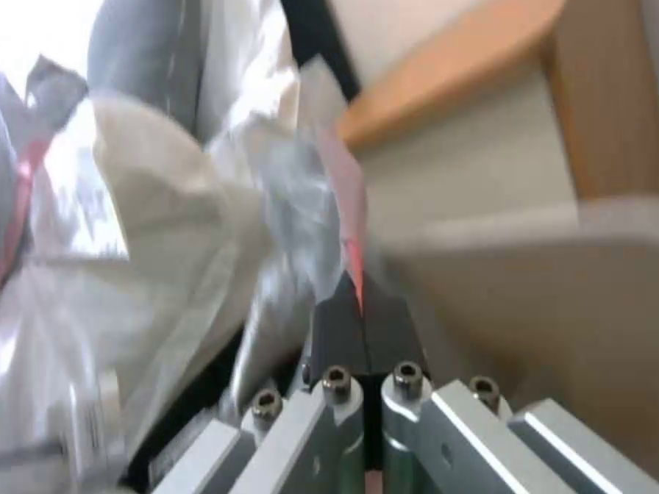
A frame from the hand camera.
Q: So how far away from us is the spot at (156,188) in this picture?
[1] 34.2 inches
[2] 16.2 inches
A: 2
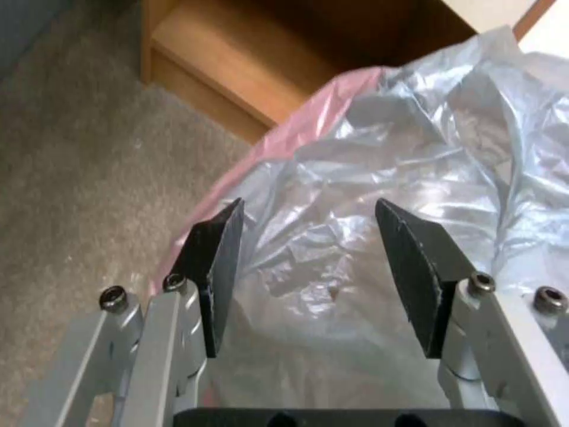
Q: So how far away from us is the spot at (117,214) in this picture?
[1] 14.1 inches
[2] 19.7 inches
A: 1
